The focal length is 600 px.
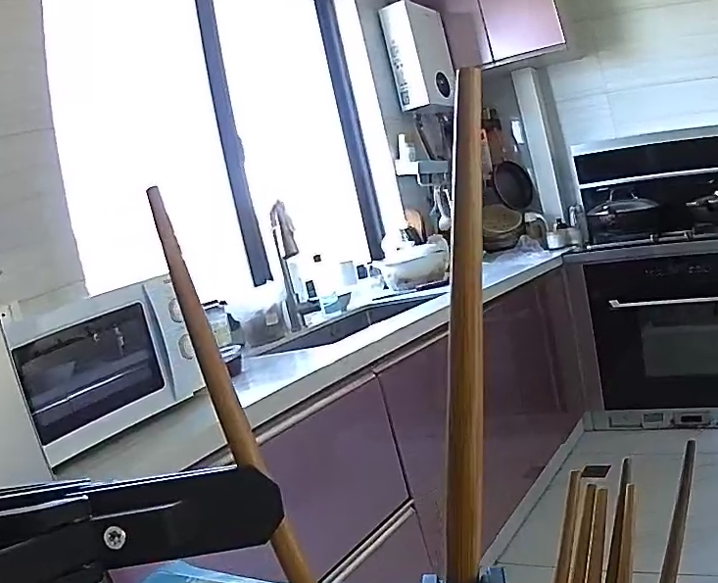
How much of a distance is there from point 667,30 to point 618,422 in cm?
185.8

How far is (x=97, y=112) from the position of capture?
1561 millimetres

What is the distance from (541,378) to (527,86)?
150.3 cm

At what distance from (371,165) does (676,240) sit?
1.272 meters

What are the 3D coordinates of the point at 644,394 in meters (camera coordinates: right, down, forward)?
(1.164, 0.388, 2.246)

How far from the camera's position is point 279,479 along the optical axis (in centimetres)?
99.1

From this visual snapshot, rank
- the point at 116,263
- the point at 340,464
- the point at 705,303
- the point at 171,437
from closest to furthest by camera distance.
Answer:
the point at 171,437 < the point at 340,464 < the point at 116,263 < the point at 705,303

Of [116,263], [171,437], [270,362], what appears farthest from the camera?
[116,263]

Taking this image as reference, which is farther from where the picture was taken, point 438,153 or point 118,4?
point 438,153

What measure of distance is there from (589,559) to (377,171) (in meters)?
2.433

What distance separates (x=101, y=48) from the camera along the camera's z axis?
1588 millimetres

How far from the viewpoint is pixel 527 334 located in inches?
80.05

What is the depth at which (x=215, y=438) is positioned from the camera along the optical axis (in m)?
0.899

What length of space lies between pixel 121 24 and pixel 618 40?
2123mm

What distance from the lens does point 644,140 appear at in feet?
8.062

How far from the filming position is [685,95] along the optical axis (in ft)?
7.852

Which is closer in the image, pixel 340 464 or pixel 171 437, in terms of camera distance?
pixel 171 437

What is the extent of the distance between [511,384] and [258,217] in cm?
101.3

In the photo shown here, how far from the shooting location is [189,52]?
1.875m

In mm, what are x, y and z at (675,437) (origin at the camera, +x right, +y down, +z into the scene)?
(1260, 542, 2114)

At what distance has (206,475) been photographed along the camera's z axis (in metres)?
0.127

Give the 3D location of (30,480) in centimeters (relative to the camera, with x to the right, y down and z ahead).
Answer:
(-36.8, 17.9, 56.9)

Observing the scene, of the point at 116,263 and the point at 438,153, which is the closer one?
the point at 116,263
